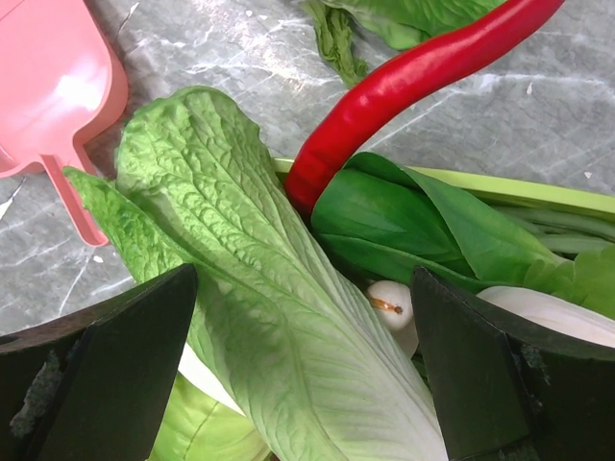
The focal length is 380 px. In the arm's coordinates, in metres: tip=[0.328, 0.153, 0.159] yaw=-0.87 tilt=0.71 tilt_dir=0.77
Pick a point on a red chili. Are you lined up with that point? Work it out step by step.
Red chili: at (452, 57)
Where the gripper would land if lowered straight down: (302, 270)
Offset right in the image ~ 0.055 m
Offset up in the image ~ 0.083 m
Image right, in the arm's axes = (cos(yaw), sin(yaw)) = (cos(-0.87), sin(-0.87)) = (0.645, -0.764)
Image up, in the arm's axes = (-sin(yaw), cos(yaw)) = (0.764, 0.645)
Move = offset right * image right + offset up * image up = 0.055 * (0.645, -0.764) + 0.083 * (0.764, 0.645) = (0.099, 0.012) m
New position = tip + move = (0.328, 0.153) + (0.099, 0.012) = (0.427, 0.165) m
Distance to move = sqrt(0.099**2 + 0.012**2) = 0.100 m
Lined up (within 0.02 m)? 0.100 >= 0.02, so no
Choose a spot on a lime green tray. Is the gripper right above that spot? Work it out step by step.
Lime green tray: at (498, 191)
Where the gripper would land if lowered straight down: (302, 270)
Offset right in the image ~ 0.099 m
Offset up in the image ~ 0.029 m
Image right, in the arm's axes = (cos(yaw), sin(yaw)) = (cos(-0.87), sin(-0.87)) = (0.645, -0.764)
Image up, in the arm's axes = (-sin(yaw), cos(yaw)) = (0.764, 0.645)
Move = offset right * image right + offset up * image up = 0.099 * (0.645, -0.764) + 0.029 * (0.764, 0.645) = (0.086, -0.057) m
New position = tip + move = (0.328, 0.153) + (0.086, -0.057) = (0.414, 0.096) m
Distance to move = sqrt(0.086**2 + (-0.057)**2) = 0.103 m
Lined up (within 0.02 m)? 0.103 >= 0.02, so no
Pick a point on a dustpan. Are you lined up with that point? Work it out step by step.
Dustpan: at (62, 77)
Where the gripper would land if lowered straight down: (302, 270)
Offset right in the image ~ -0.197 m
Offset up in the image ~ 0.110 m
Image right, in the arm's axes = (cos(yaw), sin(yaw)) = (cos(-0.87), sin(-0.87)) = (0.645, -0.764)
Image up, in the arm's axes = (-sin(yaw), cos(yaw)) = (0.764, 0.645)
Move = offset right * image right + offset up * image up = -0.197 * (0.645, -0.764) + 0.110 * (0.764, 0.645) = (-0.043, 0.221) m
New position = tip + move = (0.328, 0.153) + (-0.043, 0.221) = (0.285, 0.374) m
Distance to move = sqrt((-0.043)**2 + 0.221**2) = 0.225 m
Lined up (within 0.02 m)? 0.225 >= 0.02, so no
